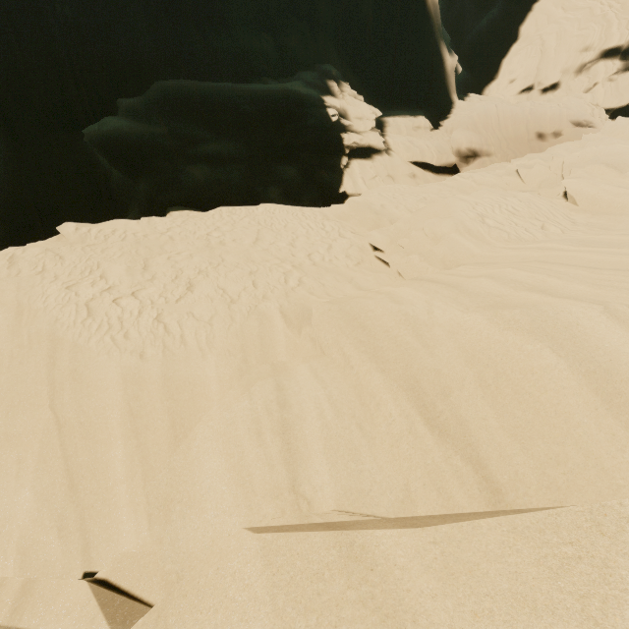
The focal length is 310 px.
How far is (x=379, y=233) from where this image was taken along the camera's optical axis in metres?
10.4

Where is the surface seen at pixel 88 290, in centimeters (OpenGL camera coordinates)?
(-511, 55, -712)

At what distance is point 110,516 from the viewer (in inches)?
205

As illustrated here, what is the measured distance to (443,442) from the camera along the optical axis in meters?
3.29

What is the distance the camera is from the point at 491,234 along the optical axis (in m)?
7.89

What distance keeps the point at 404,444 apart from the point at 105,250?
31.1 ft

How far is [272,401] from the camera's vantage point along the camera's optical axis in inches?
147

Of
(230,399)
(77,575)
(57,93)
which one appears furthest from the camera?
(57,93)

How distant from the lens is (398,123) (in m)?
25.0

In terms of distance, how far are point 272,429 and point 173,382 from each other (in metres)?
3.12

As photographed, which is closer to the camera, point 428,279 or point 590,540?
point 590,540

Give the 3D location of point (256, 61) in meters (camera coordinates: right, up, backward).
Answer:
(-3.79, 16.38, -20.36)

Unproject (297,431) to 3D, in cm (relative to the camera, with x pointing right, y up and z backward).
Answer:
(-19, -133, -356)

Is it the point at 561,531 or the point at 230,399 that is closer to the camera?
the point at 561,531

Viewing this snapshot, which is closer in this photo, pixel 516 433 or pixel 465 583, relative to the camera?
pixel 465 583

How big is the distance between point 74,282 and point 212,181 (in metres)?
11.4

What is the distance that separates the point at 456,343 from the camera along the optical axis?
381 centimetres

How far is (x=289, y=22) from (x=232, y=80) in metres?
7.37

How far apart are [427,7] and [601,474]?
34458 mm

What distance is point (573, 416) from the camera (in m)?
3.07

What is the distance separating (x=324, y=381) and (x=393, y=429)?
0.99m

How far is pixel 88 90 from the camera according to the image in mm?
16969

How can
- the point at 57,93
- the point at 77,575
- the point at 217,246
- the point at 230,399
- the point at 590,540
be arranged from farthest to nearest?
the point at 57,93 > the point at 217,246 > the point at 77,575 > the point at 230,399 > the point at 590,540
